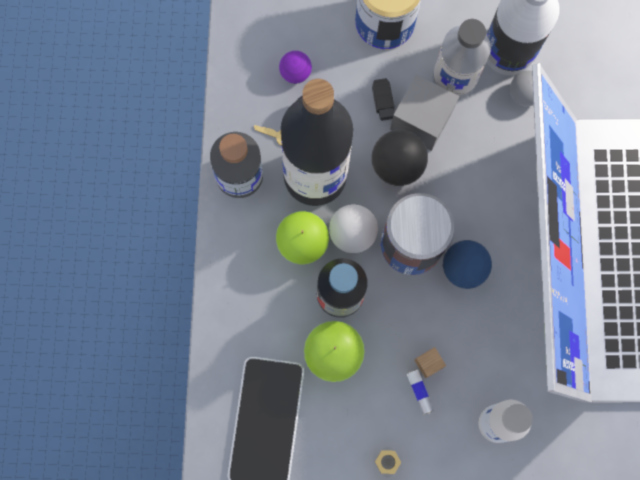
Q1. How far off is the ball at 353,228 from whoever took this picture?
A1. 1.30 m

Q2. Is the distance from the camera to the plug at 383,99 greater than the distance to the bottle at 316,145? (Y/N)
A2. Y

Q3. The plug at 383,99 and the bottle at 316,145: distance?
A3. 0.24 m

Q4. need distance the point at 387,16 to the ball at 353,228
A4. 0.24 m

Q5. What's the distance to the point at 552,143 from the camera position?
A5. 1.22 m

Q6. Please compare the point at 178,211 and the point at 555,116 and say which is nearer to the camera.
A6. the point at 555,116

